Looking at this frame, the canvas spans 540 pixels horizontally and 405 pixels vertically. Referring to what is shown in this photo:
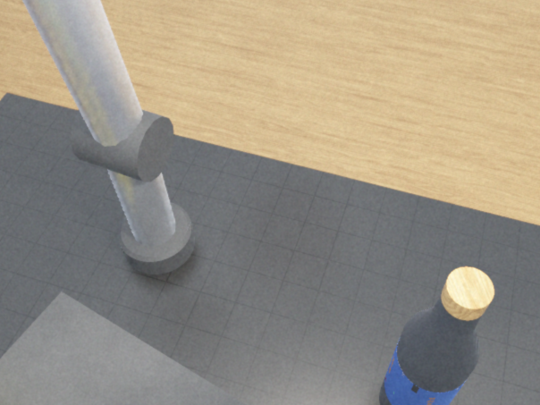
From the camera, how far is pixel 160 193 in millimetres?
575

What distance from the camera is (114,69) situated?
43.8cm

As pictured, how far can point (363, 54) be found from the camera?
216.1cm

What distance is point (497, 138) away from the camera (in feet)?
6.26

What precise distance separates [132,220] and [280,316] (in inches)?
7.07

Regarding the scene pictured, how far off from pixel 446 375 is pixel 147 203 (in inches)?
12.26

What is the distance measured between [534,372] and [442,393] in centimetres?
17.6

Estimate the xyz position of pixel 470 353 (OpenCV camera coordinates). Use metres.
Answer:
(0.145, 0.109, 0.419)

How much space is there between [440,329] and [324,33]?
6.493ft

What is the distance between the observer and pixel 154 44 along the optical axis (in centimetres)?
222.0

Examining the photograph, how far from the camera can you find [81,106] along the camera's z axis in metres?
0.46

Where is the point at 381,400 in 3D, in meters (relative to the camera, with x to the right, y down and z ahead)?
(0.105, 0.186, 0.549)

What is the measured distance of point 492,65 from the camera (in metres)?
2.11

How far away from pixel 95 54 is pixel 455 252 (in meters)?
0.44

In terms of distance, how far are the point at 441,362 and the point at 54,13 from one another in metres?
0.35

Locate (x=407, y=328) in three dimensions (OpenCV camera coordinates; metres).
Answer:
(0.105, 0.097, 0.447)

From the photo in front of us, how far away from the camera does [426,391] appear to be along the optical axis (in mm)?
450

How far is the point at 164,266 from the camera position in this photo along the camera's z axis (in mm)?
634
